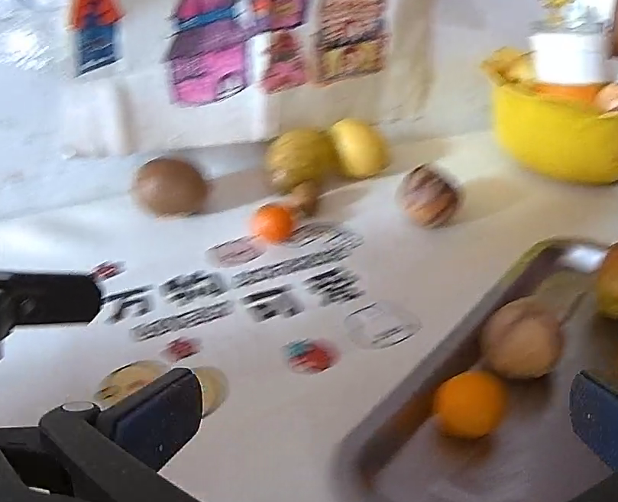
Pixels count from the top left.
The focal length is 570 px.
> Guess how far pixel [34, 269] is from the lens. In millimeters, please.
~403 millimeters
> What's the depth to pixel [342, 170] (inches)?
~21 inches
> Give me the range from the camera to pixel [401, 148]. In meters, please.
~0.60 meters
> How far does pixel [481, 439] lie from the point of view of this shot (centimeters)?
~28 centimeters
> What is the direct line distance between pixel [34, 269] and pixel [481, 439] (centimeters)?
~34 centimeters
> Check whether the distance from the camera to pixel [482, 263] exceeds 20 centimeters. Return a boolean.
True
